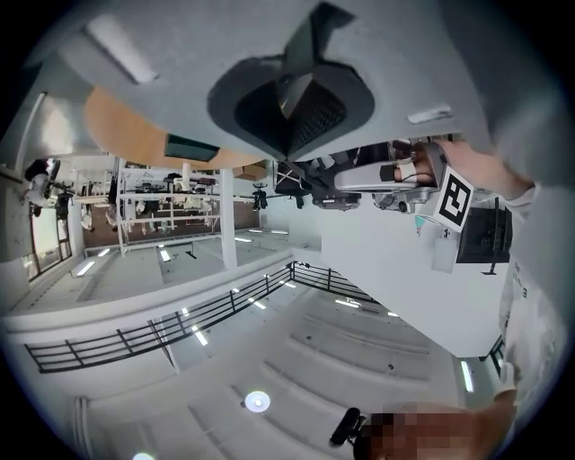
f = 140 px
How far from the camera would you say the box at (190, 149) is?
~0.50 meters
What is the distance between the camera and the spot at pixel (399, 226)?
~1.41 meters
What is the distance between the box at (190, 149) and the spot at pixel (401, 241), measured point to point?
~2.17 meters
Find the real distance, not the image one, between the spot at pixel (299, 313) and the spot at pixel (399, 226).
~5.26 meters
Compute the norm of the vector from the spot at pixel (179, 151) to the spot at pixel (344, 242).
~2.22 meters
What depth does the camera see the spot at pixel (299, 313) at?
~5.20 meters
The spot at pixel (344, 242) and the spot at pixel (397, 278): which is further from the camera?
the spot at pixel (344, 242)
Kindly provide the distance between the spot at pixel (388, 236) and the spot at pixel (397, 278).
~0.61 meters
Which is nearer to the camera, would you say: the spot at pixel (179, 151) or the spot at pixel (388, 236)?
the spot at pixel (179, 151)
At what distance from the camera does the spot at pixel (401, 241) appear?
~1.42 meters
